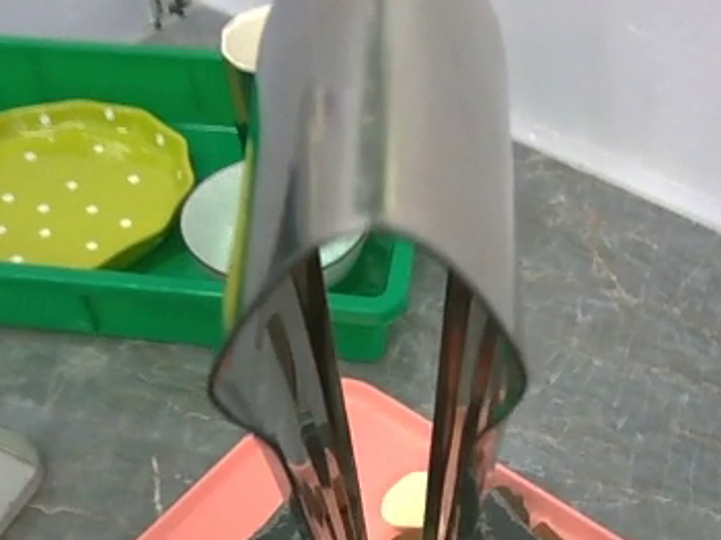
Is the pink tray at [235, 497] less than 20 centimeters from the gripper's fingertips? True or false?
False
